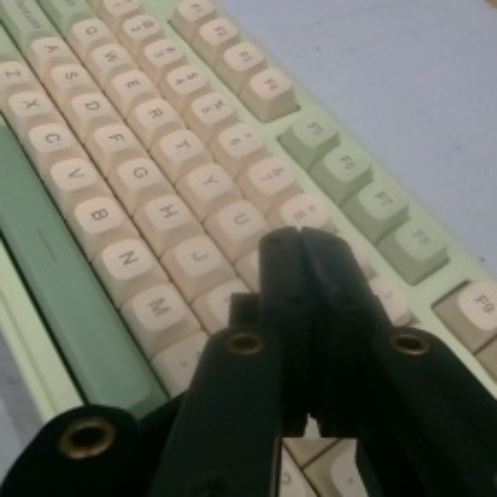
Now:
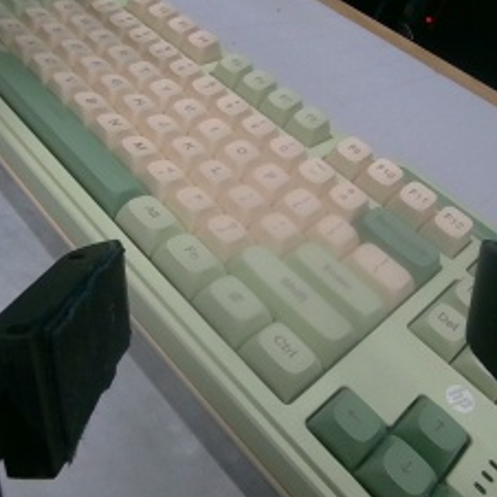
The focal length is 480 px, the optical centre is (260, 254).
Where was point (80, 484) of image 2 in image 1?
out of view
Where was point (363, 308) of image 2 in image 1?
out of view
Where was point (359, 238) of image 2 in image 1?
hidden
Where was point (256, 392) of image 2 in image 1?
out of view
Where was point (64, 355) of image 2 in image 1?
on the gripper
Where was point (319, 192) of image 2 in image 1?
hidden
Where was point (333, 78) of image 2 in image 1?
[447, 99]
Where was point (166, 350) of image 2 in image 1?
out of view
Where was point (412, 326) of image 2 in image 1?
out of view
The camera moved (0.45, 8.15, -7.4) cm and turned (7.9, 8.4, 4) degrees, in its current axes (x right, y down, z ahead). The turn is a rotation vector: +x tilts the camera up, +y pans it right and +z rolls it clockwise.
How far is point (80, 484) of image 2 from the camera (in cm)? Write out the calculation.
In image 1: out of view, so can't triangulate
Depth by eye ≈ 13.5 cm
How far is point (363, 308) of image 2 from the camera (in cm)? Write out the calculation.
In image 1: out of view, so can't triangulate
Depth by eye ≈ 16.7 cm
